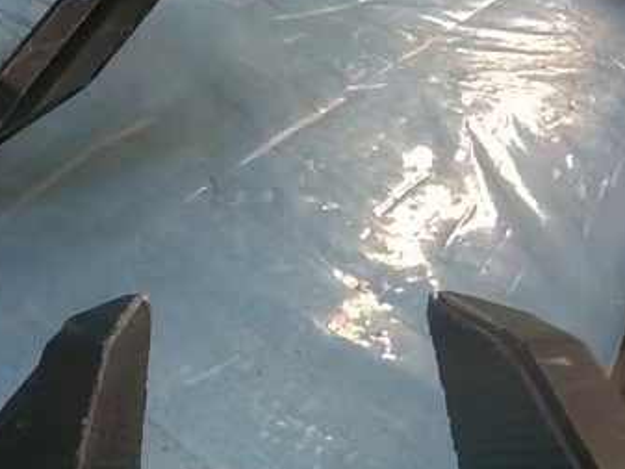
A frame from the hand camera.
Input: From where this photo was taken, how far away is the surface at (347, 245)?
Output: About 23.4 cm from the camera.
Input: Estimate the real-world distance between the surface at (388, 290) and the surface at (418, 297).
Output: Looks like 1.0 cm.
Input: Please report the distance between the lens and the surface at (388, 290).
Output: I'd estimate 22.5 cm.
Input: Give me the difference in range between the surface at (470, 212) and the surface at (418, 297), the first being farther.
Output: Depth difference is 4.8 cm.
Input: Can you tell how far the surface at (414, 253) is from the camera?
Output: Close to 24.5 cm.
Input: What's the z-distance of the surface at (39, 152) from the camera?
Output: Depth: 20.8 cm.
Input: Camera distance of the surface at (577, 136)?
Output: Roughly 36.5 cm.
